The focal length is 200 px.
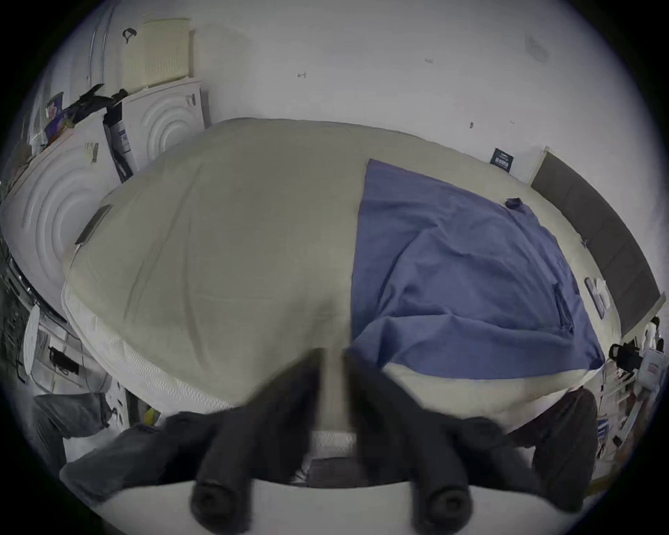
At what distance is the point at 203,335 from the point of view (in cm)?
16.1

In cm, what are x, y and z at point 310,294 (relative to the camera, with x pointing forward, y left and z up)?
(20.3, 2.5, -2.7)

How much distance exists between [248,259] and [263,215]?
0.085 m

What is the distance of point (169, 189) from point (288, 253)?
0.370 m

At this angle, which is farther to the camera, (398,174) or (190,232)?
(398,174)

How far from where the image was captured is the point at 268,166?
387 millimetres

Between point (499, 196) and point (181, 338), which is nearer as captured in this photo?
point (181, 338)

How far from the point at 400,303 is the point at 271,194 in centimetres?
26.7

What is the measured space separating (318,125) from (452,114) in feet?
2.470

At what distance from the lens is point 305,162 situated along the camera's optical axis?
16.06 inches

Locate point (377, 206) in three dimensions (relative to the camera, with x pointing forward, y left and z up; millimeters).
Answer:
(315, -70, 104)

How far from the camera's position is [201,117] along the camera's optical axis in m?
0.752

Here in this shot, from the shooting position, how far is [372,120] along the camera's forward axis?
863mm

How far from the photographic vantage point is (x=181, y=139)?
0.677 metres

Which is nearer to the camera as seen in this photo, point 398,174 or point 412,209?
point 412,209

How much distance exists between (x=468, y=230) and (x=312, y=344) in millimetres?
332

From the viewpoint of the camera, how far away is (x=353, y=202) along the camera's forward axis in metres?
0.314

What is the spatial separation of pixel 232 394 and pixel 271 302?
0.098 meters

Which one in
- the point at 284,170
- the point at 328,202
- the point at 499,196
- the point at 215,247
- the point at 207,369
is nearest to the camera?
the point at 207,369

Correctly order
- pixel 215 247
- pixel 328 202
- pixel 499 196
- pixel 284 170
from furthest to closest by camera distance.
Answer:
pixel 499 196, pixel 284 170, pixel 328 202, pixel 215 247

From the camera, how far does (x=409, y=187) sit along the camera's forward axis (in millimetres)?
373

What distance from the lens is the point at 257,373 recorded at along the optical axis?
0.490ft

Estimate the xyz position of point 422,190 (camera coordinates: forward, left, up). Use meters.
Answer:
(0.374, -0.187, 0.166)
